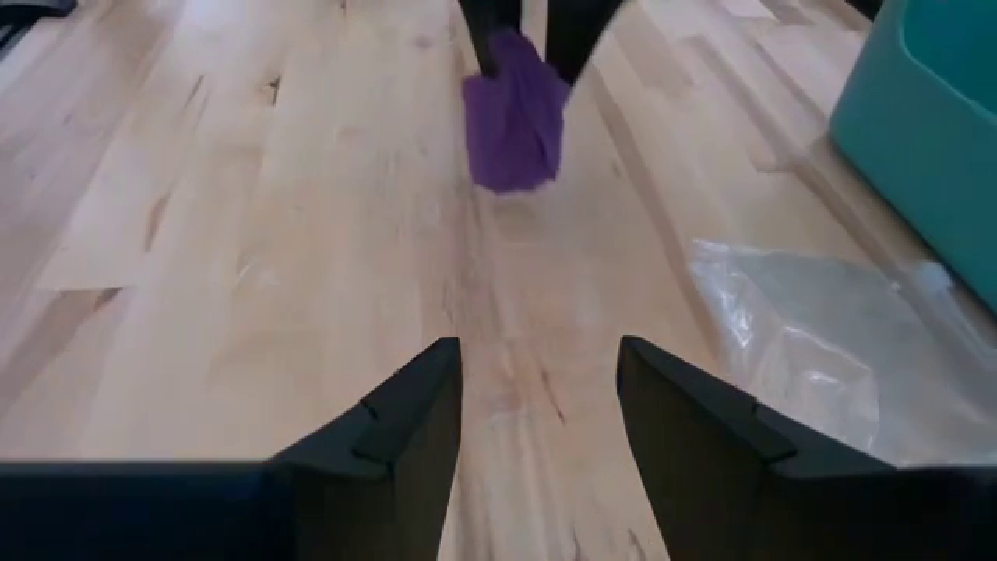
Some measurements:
- the bandage @ (514,116) ahead of fingertips along the approach axis: 0.155 m
- sideways and up-down TCP shift to the bandage @ (514,116): 0.003 m left, then 0.043 m up
